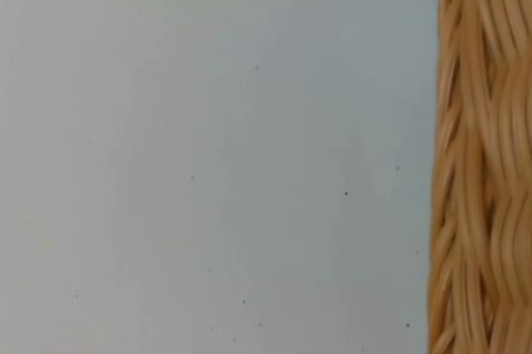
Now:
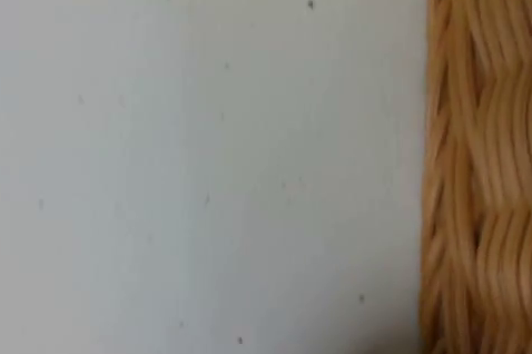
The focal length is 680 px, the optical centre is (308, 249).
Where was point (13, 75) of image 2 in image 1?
[277, 337]
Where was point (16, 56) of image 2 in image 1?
[281, 329]
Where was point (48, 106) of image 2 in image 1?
[288, 353]
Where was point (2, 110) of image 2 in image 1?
[269, 352]
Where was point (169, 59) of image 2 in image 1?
[344, 340]
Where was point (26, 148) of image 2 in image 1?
out of view
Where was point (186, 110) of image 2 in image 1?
out of view
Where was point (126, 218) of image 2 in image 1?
out of view
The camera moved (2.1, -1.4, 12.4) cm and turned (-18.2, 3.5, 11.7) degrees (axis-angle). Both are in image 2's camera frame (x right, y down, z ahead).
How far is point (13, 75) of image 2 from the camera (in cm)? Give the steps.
In image 1: (277, 337)
Lens distortion: small
Corrected for the turn = (277, 337) rotated by (18.2, -3.5, -11.7) degrees = (231, 129)
Parallax in x = 231 − 13 = 218 px
Pixels from centre = 231 − 308 = -77 px
Depth = (focal length × move right − pixels from centre × move ahead) / parallax = (680 × 2.1 − (-77) × 12.4) / 218 = (1428 − (-954.8)) / 218 = 2382.8 / 218 = 10.9 cm
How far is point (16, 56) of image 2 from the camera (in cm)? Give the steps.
In image 1: (281, 329)
Lens distortion: small
Corrected for the turn = (281, 329) rotated by (18.2, -3.5, -11.7) degrees = (233, 120)
Parallax in x = 233 − 16 = 217 px
Pixels from centre = 233 − 308 = -75 px
Depth = (focal length × move right − pixels from centre × move ahead) / parallax = (680 × 2.1 − (-75) × 12.4) / 217 = (1428 − (-930)) / 217 = 2358 / 217 = 10.9 cm
